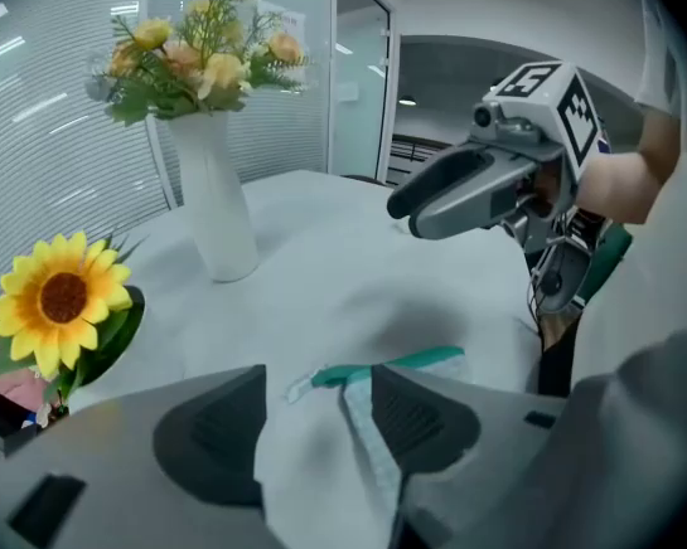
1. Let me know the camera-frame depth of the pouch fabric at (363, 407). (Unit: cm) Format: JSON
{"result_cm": 14.9}
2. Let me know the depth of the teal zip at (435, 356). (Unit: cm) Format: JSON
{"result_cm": 18.6}
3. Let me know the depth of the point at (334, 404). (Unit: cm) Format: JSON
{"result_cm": 16.1}
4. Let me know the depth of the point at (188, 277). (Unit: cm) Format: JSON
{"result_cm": 26.8}
